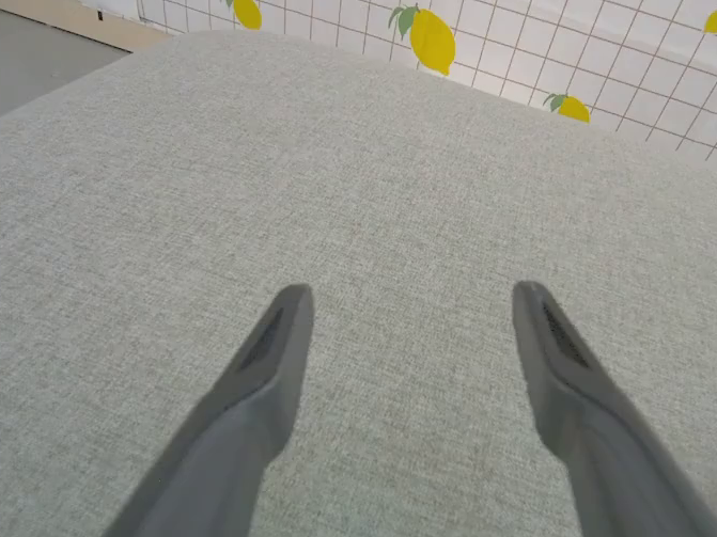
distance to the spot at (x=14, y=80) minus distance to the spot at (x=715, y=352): 76 cm
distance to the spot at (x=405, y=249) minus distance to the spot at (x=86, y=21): -82 cm
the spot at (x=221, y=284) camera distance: 20 cm
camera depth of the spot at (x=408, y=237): 22 cm
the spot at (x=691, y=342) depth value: 19 cm
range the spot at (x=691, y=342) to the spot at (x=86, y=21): 119 cm
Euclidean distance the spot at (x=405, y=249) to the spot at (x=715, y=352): 13 cm
